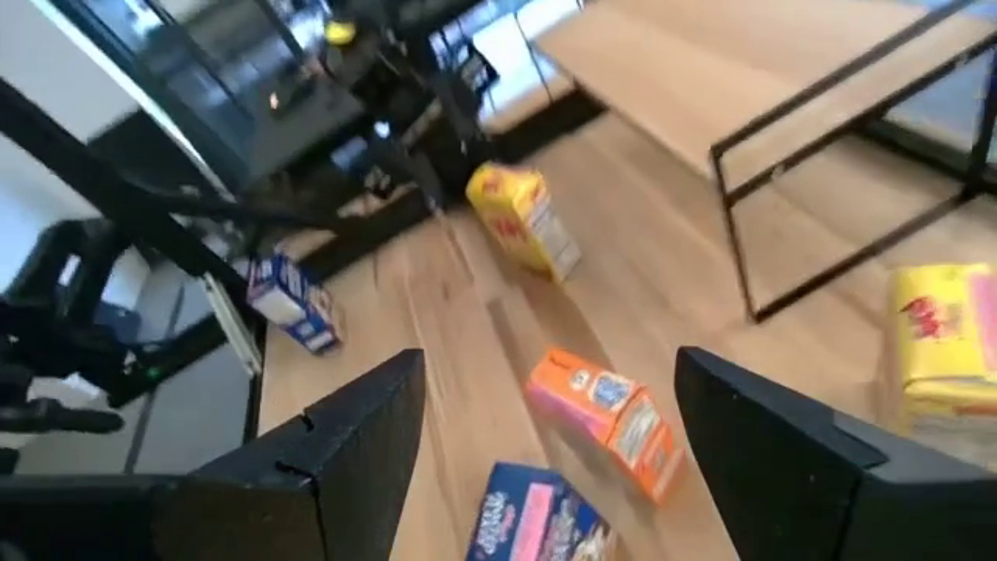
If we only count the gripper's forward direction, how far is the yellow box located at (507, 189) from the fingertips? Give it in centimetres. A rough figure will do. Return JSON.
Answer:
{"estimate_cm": 38}
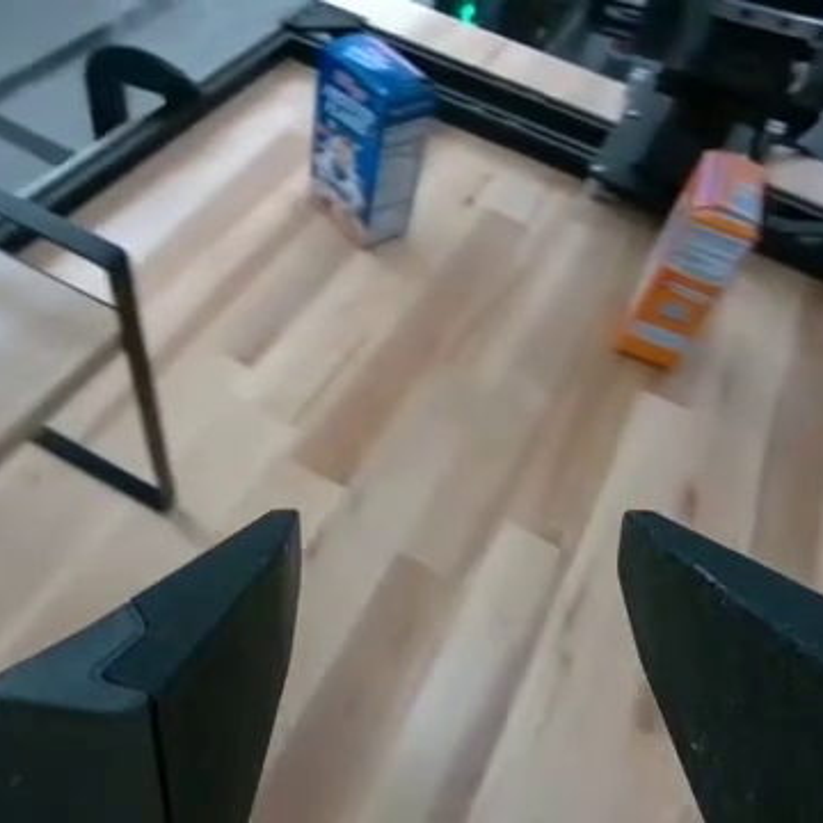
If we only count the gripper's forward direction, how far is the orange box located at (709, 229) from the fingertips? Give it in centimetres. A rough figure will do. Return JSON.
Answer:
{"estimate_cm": 34}
